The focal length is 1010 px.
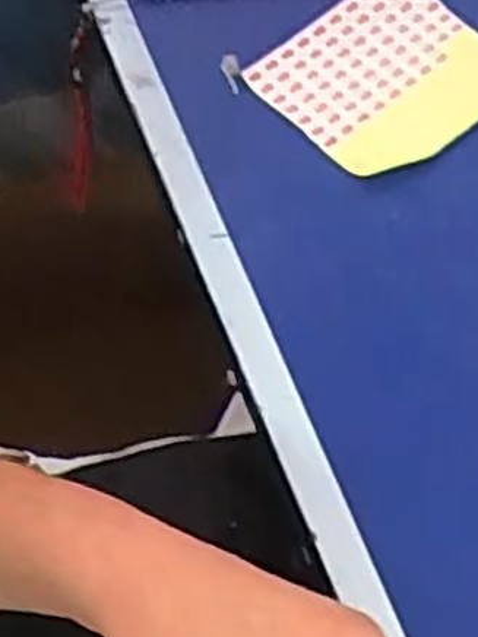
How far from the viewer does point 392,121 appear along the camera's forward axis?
0.527 m

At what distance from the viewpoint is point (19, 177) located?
73.8cm

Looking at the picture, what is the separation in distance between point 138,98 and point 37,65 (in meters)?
0.189

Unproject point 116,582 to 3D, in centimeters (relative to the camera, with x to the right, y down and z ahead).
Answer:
(-3.9, 8.4, 31.7)

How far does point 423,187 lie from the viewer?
510mm

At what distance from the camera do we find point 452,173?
51.3 cm

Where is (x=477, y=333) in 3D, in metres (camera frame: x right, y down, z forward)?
(0.113, 0.008, 0.499)

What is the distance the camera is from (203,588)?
32.0 cm

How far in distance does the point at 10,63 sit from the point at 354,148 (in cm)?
27.5

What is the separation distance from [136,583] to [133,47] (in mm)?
310

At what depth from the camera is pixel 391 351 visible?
1.671 ft

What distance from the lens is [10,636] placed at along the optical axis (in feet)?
1.568

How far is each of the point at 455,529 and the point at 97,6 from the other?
31.8 cm

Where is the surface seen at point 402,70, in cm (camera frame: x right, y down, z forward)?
(8.4, -12.9, 54.7)

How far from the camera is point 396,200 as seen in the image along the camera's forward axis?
0.508 meters

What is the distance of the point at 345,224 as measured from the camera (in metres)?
0.522

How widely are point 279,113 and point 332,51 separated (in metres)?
0.050
